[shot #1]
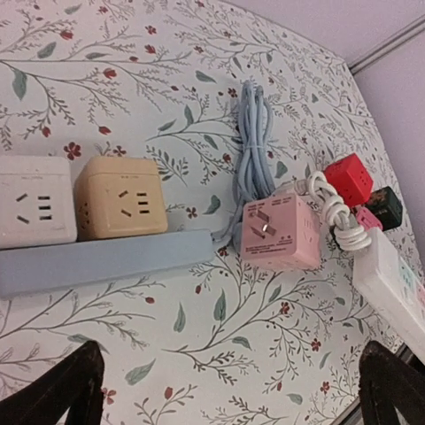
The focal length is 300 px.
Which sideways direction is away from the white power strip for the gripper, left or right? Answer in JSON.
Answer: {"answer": "left"}
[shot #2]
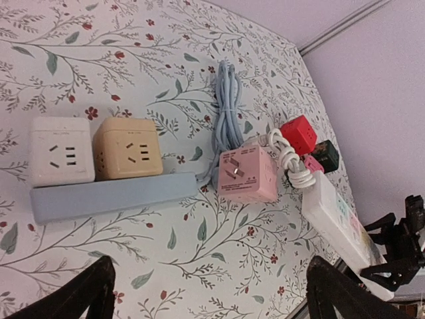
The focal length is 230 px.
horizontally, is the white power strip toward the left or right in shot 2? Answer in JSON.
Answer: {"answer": "right"}
